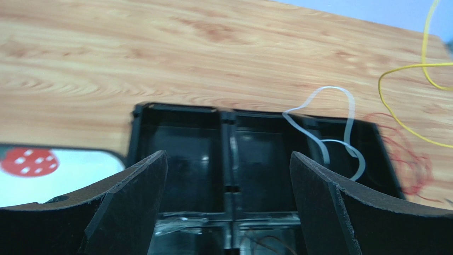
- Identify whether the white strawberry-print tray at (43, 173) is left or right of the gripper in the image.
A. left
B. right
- A
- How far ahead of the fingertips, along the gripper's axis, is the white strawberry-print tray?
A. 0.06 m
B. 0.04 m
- A
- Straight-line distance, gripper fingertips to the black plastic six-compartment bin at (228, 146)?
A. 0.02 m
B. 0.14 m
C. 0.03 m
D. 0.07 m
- B
